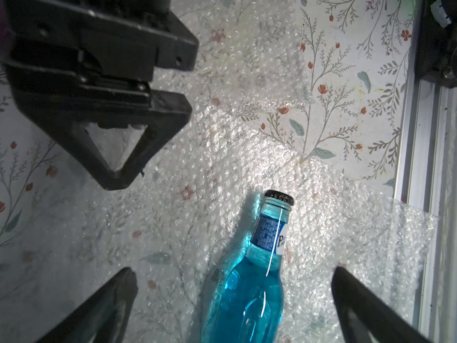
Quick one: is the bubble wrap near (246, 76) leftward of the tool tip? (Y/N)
N

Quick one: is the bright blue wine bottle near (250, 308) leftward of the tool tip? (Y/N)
N

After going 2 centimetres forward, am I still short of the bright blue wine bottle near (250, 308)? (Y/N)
Y

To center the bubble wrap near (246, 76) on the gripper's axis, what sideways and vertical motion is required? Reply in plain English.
The alignment correction needed for the bubble wrap near (246, 76) in the gripper's frame is 0.018 metres right and 0.066 metres up.

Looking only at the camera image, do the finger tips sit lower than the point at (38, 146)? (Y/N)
Y.

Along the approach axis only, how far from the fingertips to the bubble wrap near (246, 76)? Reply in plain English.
To be level with the bubble wrap near (246, 76), the gripper must still advance 0.194 metres.

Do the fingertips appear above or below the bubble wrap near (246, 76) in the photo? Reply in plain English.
In the photo, the fingertips are below the bubble wrap near (246, 76).

